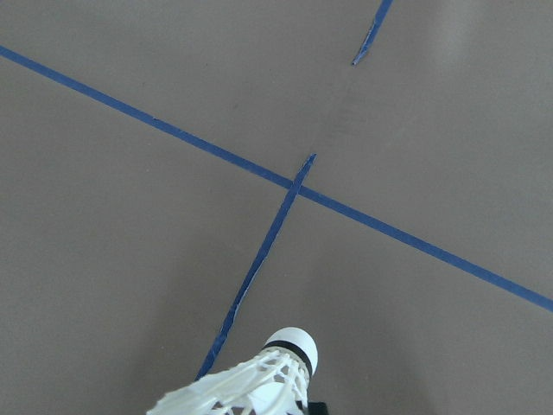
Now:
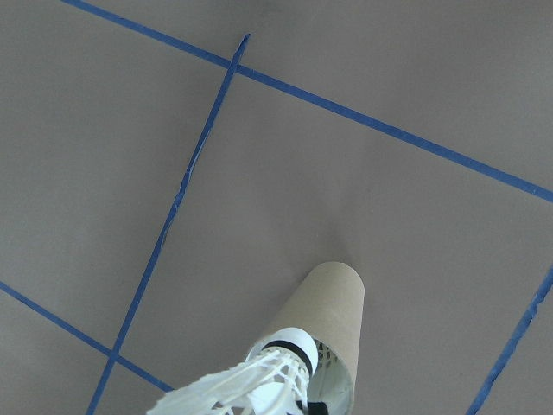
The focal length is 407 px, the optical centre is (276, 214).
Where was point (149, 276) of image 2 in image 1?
out of view
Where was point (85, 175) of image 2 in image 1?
[86, 308]
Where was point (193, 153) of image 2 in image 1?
[241, 286]
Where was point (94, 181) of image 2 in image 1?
[98, 316]
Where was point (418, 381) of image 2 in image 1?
out of view
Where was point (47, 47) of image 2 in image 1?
[48, 143]
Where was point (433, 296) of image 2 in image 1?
out of view
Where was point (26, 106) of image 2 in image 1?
[7, 213]
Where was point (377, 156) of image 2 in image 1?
[465, 299]
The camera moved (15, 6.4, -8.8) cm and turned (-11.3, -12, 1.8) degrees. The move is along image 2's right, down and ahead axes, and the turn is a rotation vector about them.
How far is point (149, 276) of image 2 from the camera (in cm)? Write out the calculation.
In image 1: out of view, so can't triangulate
Depth by eye ≈ 50.9 cm
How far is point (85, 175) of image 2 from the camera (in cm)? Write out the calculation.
In image 1: (86, 308)
Lens distortion: small
With the camera's turn undone = (86, 308) rotated by (11.3, 12, -1.8) degrees = (187, 226)
Disparity in x = 187 - 85 = 102 px
Pixels from centre = 187 - 276 = -89 px
Depth = (focal length × move right - pixels from centre × move ahead) / disparity = (407 × 15 - (-89) × (-8.8)) / 102 = (6105 - 783.2) / 102 = 5321.8 / 102 = 52.2 cm
